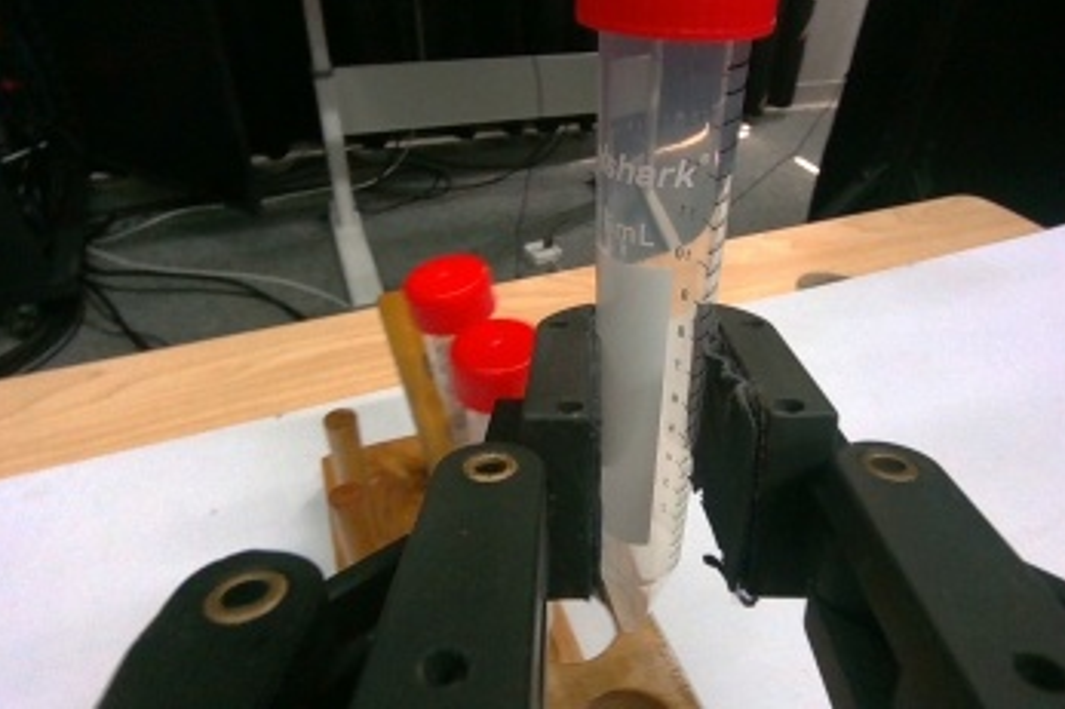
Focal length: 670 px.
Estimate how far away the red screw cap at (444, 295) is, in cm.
15.1
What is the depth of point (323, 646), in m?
0.058
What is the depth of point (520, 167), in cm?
201.8
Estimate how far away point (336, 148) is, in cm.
148.3
